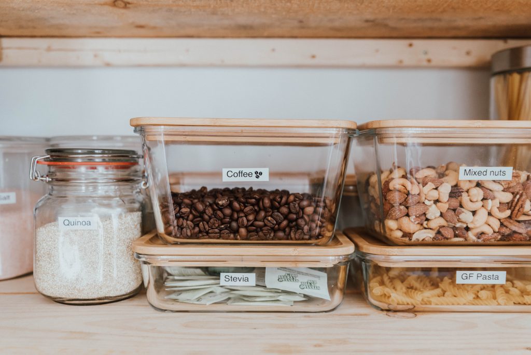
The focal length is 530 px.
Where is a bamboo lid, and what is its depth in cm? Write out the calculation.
Position in the image: (240, 123)
Opposite edges: (130, 121), (354, 125)
Span in pixels = √((354 - 130)² + (125 - 121)²) = 224 px
Actual span ≈ 21.5 cm
Distance = focal length · actual span / span in pixels = 530 · 21.5 / 224 = 50.9 cm
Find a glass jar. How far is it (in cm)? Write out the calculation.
Position in the image: (87, 225)
Opposite edges: (84, 304), (92, 150)
Span in pixels = √((92 - 84)² + (304 - 150)²) = 154 px
Actual span ≈ 15.3 cm
Distance = focal length · actual span / span in pixels = 530 · 15.3 / 154 = 52.7 cm
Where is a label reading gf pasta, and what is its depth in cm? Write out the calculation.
Position in the image: (481, 277)
Opposite edges: (456, 276), (505, 277)
Span in pixels = √((505 - 456)² + (277 - 276)²) = 49 px
Actual span ≈ 4.9 cm
Distance = focal length · actual span / span in pixels = 530 · 4.9 / 49 = 53.0 cm
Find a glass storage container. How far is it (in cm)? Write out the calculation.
Position in the image: (246, 178)
Opposite edges: (149, 176), (343, 179)
Span in pixels = √((343 - 149)² + (179 - 176)²) = 194 px
Actual span ≈ 19.3 cm
Distance = focal length · actual span / span in pixels = 530 · 19.3 / 194 = 52.7 cm
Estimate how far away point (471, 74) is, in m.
0.700
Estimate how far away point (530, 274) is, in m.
0.524
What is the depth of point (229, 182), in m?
0.523
